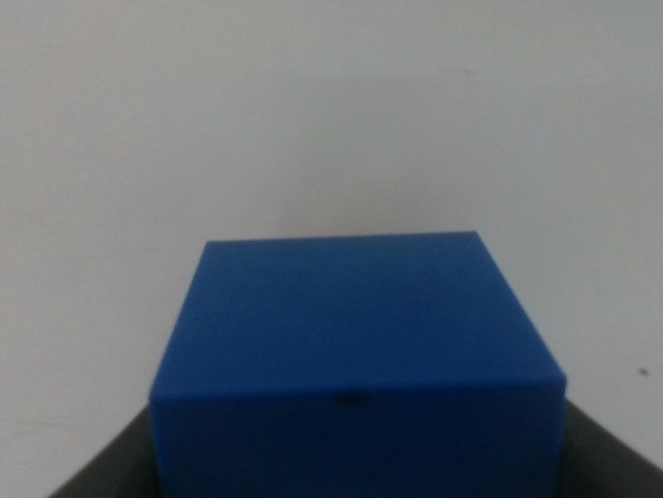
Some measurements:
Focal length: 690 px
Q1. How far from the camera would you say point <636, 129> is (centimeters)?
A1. It's about 29.3 cm away.

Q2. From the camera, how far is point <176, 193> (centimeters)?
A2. I'd say 27.8 cm.

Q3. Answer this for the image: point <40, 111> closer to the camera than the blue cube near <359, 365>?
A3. No

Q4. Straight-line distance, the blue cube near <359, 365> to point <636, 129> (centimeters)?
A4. Around 21.1 cm, point to point.

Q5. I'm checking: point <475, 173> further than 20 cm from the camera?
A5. Yes

